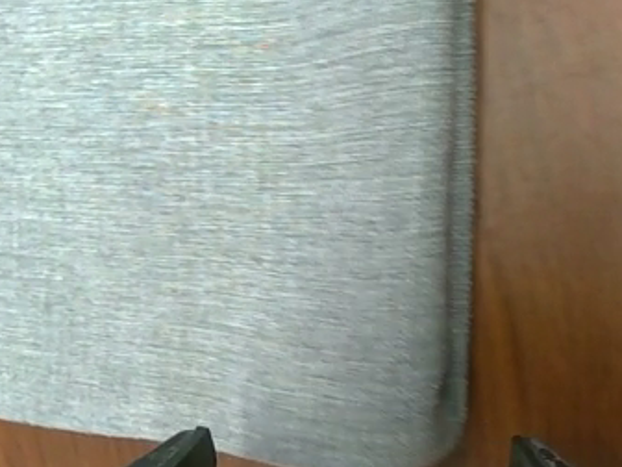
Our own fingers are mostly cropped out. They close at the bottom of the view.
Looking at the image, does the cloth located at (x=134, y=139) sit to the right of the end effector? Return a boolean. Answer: false
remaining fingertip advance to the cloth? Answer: 0.068 m
